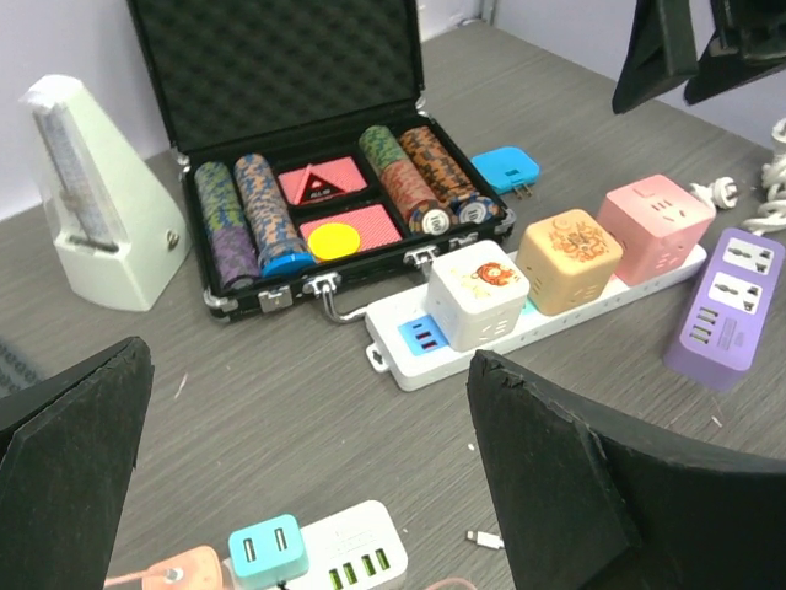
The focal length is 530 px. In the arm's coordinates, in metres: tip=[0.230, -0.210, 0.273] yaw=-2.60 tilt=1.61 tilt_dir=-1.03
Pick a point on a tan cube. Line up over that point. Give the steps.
Tan cube: pixel (569, 252)
Going straight down, the gripper lands: below the picture
Error right in the picture ≈ 0.179 m
Error up in the picture ≈ 0.205 m
Picture right, in the arm's axes = (cos(yaw), sin(yaw)) = (cos(-2.60), sin(-2.60)) = (-0.857, -0.516)
Picture up, in the arm's axes = (-sin(yaw), cos(yaw)) = (0.516, -0.857)
Move = error right · picture right + error up · picture up = 0.179 · (-0.857, -0.516) + 0.205 · (0.516, -0.857) = (-0.048, -0.268) m
New position = tip + move = (0.230, -0.210) + (-0.048, -0.268) = (0.182, -0.478) m
Length of the move = √((-0.048)² + (-0.268)²) = 0.272 m
Lined up before moving (within 0.02 m)? 0.272 ≥ 0.02, so no
